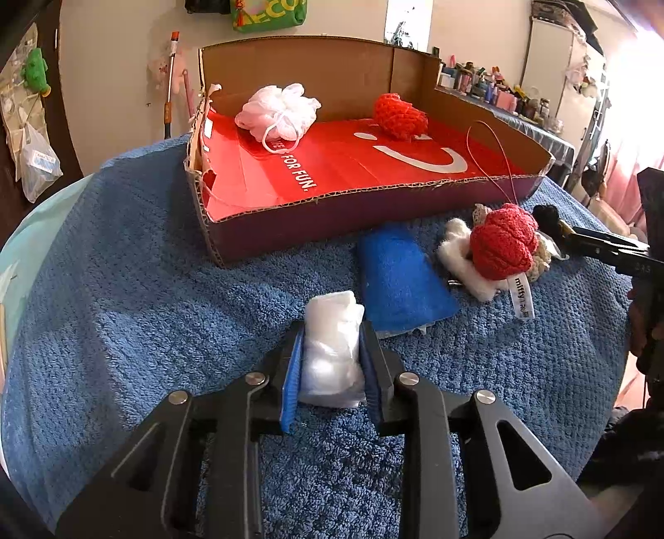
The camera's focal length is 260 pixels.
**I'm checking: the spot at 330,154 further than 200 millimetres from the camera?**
Yes.

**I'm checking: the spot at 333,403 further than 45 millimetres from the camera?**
Yes.

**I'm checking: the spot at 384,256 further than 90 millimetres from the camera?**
Yes.

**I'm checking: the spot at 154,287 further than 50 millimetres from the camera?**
Yes.

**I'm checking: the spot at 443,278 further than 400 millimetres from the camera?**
No.

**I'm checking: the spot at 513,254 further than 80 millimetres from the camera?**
Yes.

